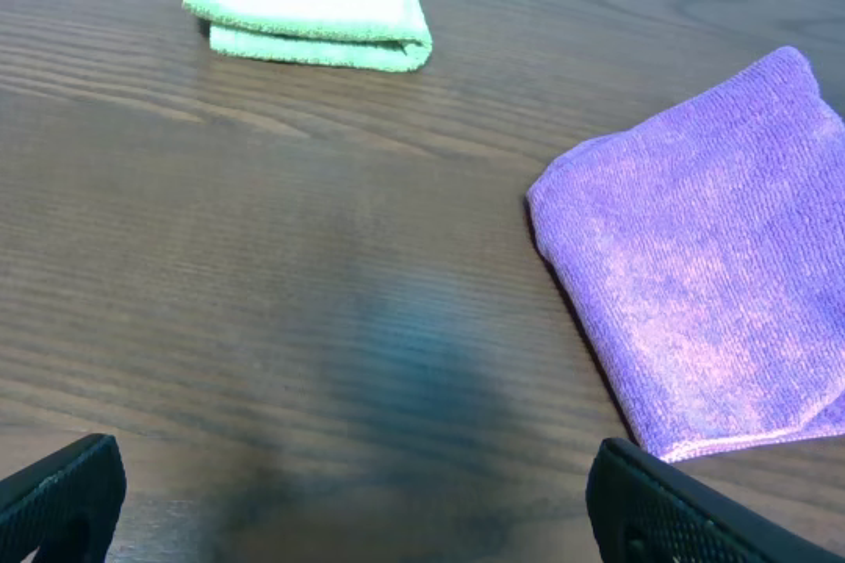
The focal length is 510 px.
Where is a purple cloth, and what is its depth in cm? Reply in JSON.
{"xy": [689, 210], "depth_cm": 24.7}
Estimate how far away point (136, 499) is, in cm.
17.8
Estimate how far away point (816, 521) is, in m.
0.20
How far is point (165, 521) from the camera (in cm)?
17.5
